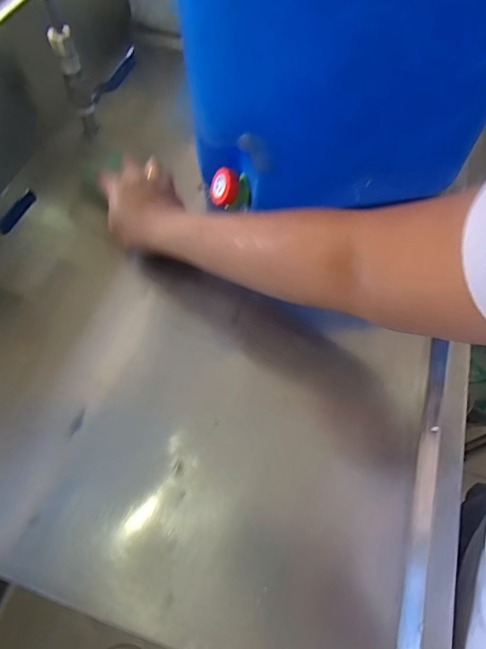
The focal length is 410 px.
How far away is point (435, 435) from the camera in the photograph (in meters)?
0.39

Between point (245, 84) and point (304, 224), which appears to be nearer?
point (304, 224)

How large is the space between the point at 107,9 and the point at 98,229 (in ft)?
1.41

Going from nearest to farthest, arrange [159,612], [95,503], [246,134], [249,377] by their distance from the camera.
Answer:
[159,612], [95,503], [246,134], [249,377]

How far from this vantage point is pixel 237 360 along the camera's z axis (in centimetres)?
52.0

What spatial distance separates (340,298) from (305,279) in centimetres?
3.3

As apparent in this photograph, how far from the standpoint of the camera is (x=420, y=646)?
1.039 ft

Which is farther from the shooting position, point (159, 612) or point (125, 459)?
point (125, 459)

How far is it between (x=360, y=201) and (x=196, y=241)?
0.802 ft

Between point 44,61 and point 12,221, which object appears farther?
point 44,61

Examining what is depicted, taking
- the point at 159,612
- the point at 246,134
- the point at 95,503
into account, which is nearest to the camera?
the point at 159,612

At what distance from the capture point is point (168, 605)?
1.106 ft

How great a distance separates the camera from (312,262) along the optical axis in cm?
33.5

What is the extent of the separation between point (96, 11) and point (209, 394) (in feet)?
2.24

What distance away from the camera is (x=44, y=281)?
0.55m

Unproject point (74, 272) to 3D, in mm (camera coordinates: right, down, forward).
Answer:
(-229, -70, 561)

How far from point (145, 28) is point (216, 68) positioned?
15.96 inches

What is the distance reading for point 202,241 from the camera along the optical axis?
39.3 cm

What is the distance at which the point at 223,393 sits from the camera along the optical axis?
507mm

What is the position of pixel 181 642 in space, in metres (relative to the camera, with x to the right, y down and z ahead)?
(-0.048, 0.246, 0.320)

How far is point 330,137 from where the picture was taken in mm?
471

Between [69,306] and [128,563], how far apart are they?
34.1cm

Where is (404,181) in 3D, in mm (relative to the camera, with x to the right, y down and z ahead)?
(194, -171, 498)
